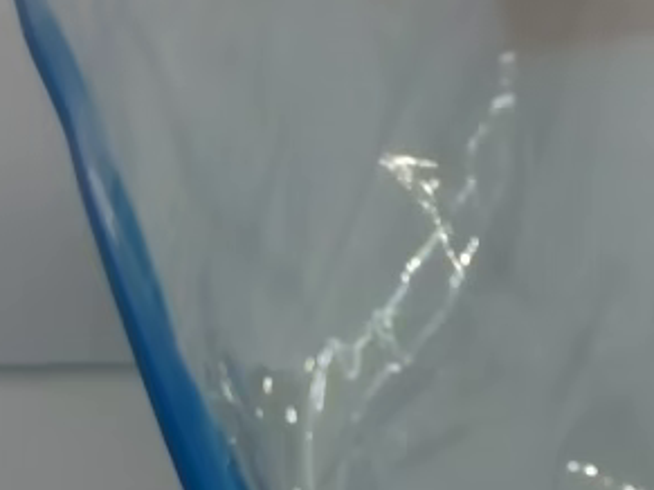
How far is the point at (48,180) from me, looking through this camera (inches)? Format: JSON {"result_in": 25.3}
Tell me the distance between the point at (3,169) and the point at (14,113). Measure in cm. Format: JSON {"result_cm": 2.9}
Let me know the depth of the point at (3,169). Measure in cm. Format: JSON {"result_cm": 63.6}
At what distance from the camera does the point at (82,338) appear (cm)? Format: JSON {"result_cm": 69.2}
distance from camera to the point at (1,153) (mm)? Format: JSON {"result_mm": 631}
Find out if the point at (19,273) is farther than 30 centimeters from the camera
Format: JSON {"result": true}
